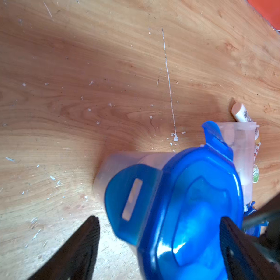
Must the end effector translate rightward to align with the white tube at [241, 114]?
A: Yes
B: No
A
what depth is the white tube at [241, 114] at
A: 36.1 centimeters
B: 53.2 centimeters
A
